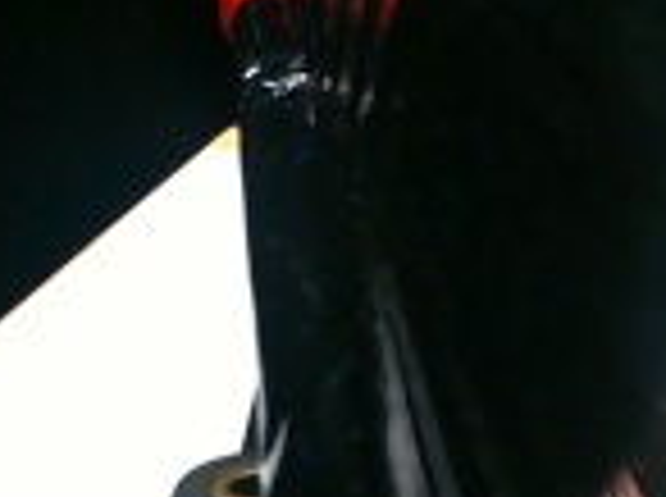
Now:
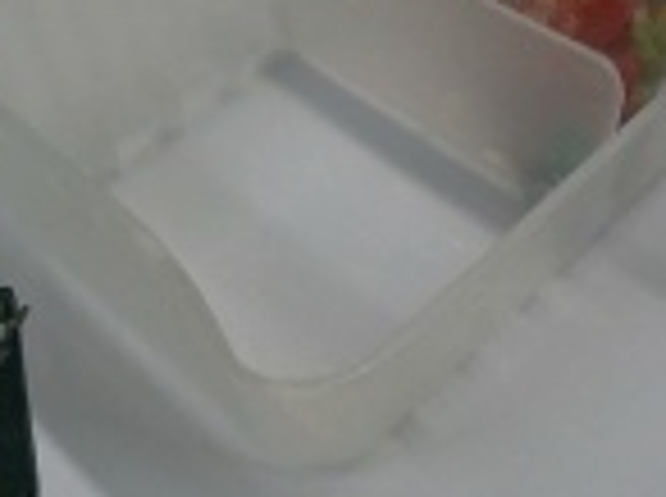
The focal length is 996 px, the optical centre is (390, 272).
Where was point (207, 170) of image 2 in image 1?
out of view
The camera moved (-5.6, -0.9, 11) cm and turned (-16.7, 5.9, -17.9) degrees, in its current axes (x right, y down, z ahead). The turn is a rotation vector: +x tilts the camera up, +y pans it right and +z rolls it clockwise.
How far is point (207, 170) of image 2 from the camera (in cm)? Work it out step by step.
In image 1: out of view, so can't triangulate
Depth by eye ≈ 30.1 cm
